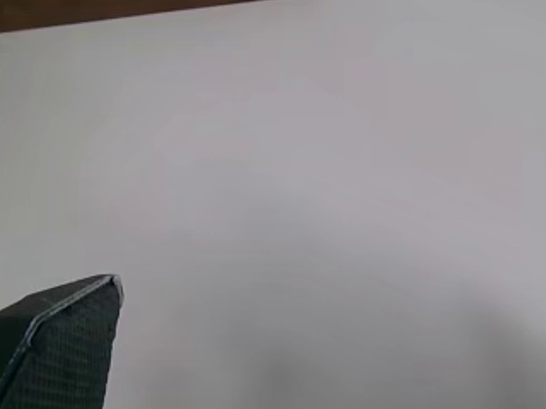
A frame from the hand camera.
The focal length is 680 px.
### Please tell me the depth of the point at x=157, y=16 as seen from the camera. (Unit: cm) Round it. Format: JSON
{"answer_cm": 29}

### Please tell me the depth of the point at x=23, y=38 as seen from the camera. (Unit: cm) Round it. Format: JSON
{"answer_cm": 28}

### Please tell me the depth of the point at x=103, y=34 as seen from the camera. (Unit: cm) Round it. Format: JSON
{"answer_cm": 28}

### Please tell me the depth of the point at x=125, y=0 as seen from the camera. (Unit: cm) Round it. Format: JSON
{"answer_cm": 28}

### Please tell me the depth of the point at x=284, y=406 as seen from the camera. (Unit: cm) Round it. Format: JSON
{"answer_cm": 15}

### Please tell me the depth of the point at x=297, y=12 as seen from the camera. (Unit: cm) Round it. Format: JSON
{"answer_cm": 30}

